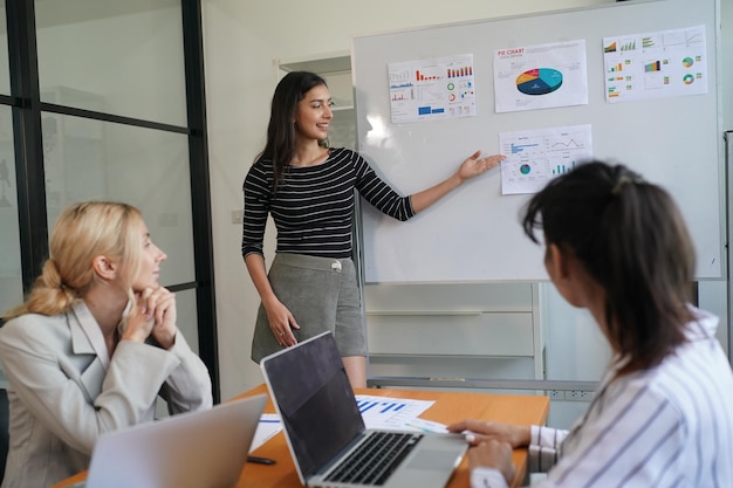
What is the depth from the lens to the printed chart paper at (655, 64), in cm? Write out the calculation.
Edges: (604, 68), (707, 59)
Physical span parallel to the image plane: about 36.2 cm
Span in pixels = sqrt((707 - 604)^2 + (68 - 59)^2) = 103 px
Focal length: about 670 px
Depth = focal length * physical span / span in pixels = 670 * 36.2 / 103 = 235.5 cm
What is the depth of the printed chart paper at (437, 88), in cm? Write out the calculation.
Edges: (389, 93), (474, 84)
Physical span parallel to the image plane: about 33.4 cm
Span in pixels = sqrt((474 - 389)^2 + (93 - 84)^2) = 85 px
Depth = focal length * physical span / span in pixels = 670 * 33.4 / 85 = 263.3 cm
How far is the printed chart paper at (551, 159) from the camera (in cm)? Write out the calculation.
Edges: (499, 152), (593, 152)
Physical span parallel to the image plane: about 34.8 cm
Span in pixels = 593 - 499 = 94 px
Depth = focal length * physical span / span in pixels = 670 * 34.8 / 94 = 248.0 cm
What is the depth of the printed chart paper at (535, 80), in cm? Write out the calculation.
Edges: (493, 76), (587, 76)
Physical span parallel to the image plane: about 34.5 cm
Span in pixels = 587 - 493 = 94 px
Depth = focal length * physical span / span in pixels = 670 * 34.5 / 94 = 245.9 cm
